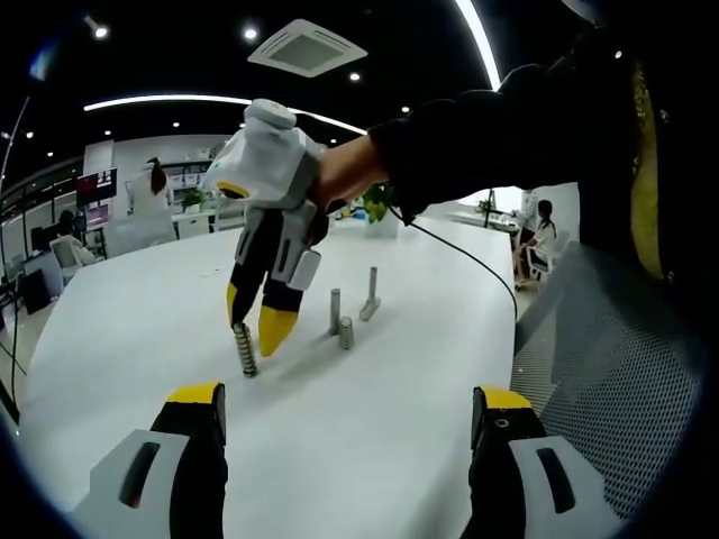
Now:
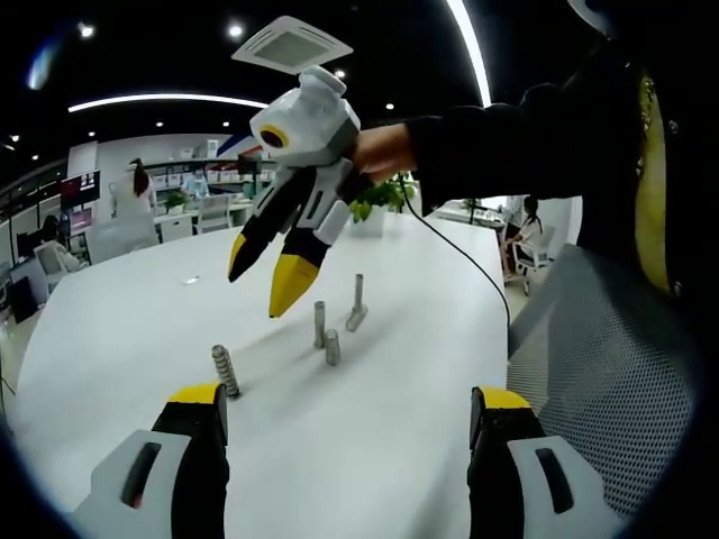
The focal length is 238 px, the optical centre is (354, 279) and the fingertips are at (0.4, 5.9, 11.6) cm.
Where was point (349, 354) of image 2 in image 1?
[362, 340]
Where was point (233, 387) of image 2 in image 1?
[251, 365]
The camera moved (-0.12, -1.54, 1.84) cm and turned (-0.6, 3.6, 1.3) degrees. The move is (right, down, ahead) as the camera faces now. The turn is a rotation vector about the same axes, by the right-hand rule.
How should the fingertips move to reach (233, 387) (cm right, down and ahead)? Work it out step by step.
Same point in image 1: (251, 365)
Lens distortion: too large to triangulate
Depth ≈ 18.2 cm
Right of the camera ≈ -11.1 cm
Down from the camera ≈ 10.0 cm
From the fingertips = (right, down, depth) - fingertips = (-11.1, 10.0, 18.2) - (0.4, 5.9, 11.6) = (-11.5, 4.1, 6.6) cm
Between the fingers? no
